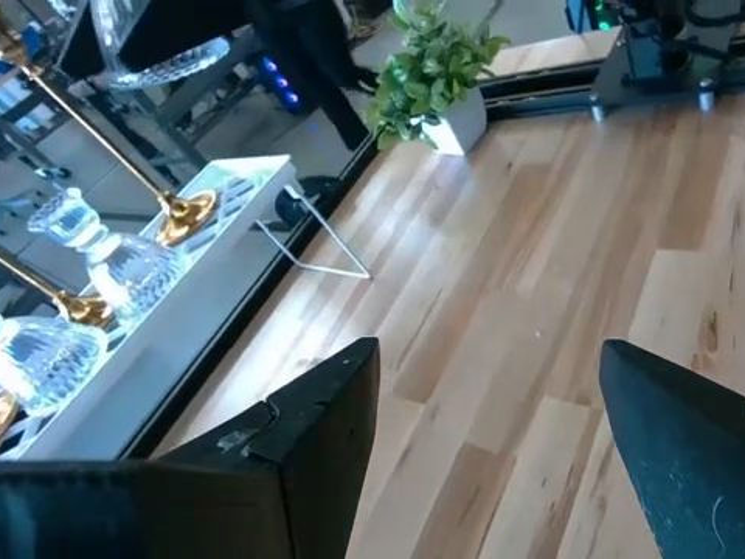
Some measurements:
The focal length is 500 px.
**Question:** How far ahead, along the approach direction, is the gold stem near (x=33, y=70) from the gripper fingers? Tell me briefly.
**Answer:** That'd be 11.4in.

**Question:** What's the planar correction from the current tool axis to the gold stem near (x=33, y=70)? Tell me briefly.
**Answer:** You'd go 12.1in to the left and 3.0in up.

**Question:** Quick check: fingertips to the gold candle stick holder near (x=81, y=309), along the approach axis, how far? Tell me briefly.
**Answer:** About 10.1in.

